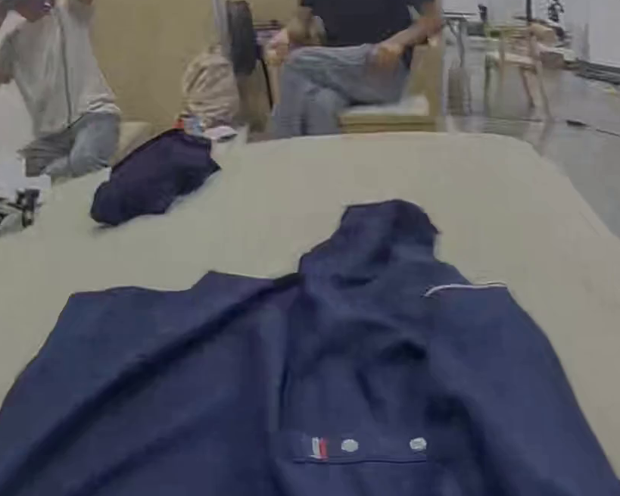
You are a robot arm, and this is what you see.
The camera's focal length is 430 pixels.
What depth would a depth sensor at the camera report for the point at column 593, row 26?
Answer:
~557.6 cm
What depth would a depth sensor at the camera report for the point at column 125, row 329?
Answer:
~45.9 cm
What depth would a depth sensor at the camera report for the point at column 4, row 166?
Answer:
~96.2 cm
